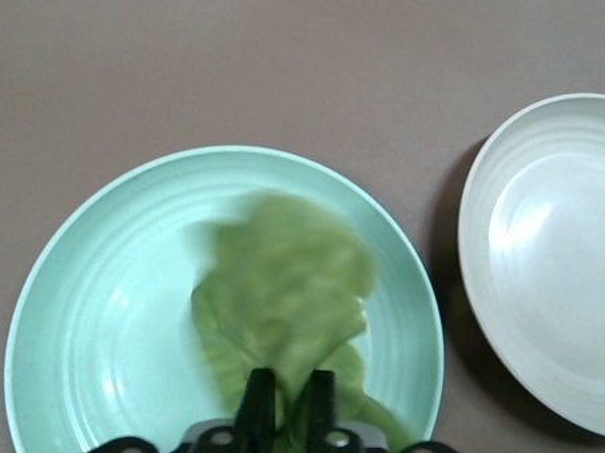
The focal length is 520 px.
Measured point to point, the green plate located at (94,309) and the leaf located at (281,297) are 12.9 cm apart.
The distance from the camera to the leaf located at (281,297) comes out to 16.3 cm.
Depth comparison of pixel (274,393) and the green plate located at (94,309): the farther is the green plate located at (94,309).
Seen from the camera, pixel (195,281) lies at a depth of 26.6 cm.
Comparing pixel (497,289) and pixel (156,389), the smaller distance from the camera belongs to pixel (156,389).
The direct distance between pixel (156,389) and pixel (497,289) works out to 18.9 cm.
